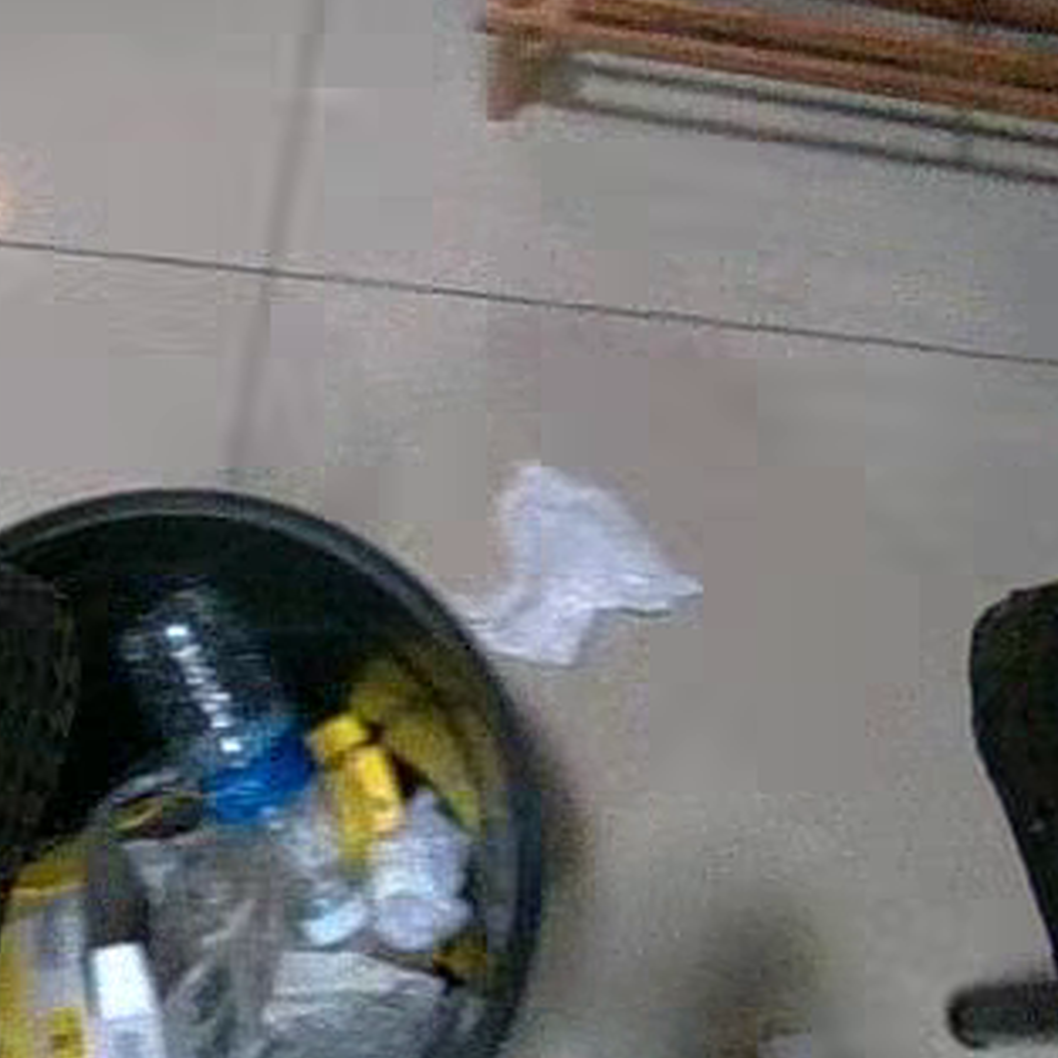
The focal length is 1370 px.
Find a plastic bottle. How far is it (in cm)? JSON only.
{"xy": [211, 691], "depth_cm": 53.7}
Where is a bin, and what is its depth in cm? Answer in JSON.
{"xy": [339, 613], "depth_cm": 54.1}
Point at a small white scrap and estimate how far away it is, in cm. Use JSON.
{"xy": [586, 556], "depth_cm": 75.1}
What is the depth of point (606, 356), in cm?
80.0
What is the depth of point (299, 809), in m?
0.55
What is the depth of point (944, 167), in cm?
84.5
